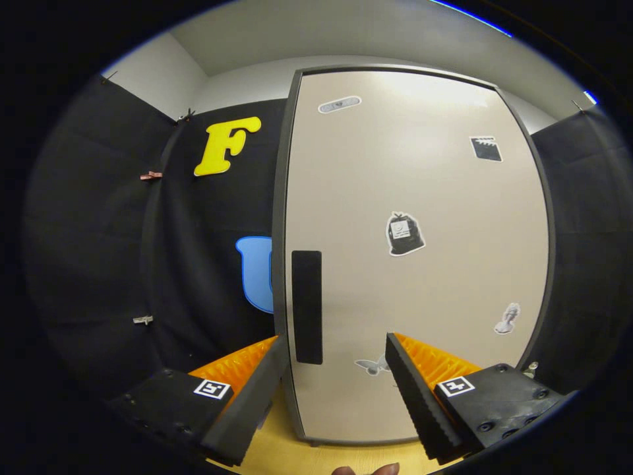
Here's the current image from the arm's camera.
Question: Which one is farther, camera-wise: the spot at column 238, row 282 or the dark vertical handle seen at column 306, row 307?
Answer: The spot at column 238, row 282.

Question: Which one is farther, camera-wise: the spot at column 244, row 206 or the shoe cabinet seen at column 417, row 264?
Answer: The spot at column 244, row 206.

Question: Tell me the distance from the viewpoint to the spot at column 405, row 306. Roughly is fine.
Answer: 22cm.

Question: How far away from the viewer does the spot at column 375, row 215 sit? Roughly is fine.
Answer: 24cm.

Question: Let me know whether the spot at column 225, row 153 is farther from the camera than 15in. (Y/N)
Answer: Y.

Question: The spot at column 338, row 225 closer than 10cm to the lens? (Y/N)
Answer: N.

